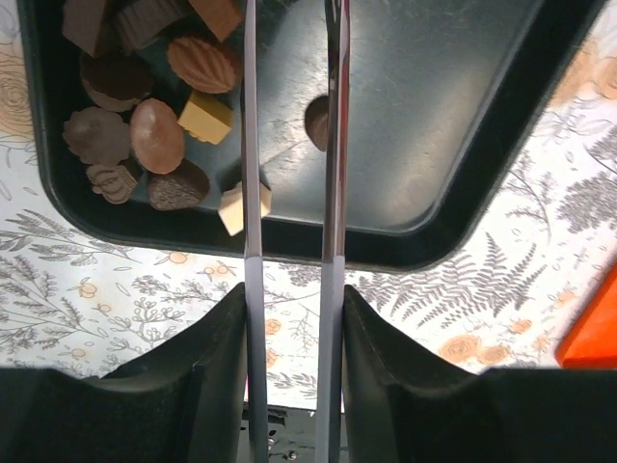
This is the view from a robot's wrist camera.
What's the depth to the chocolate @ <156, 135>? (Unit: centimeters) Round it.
Approx. 20 cm
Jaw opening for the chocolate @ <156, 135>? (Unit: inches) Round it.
Approx. 1 in
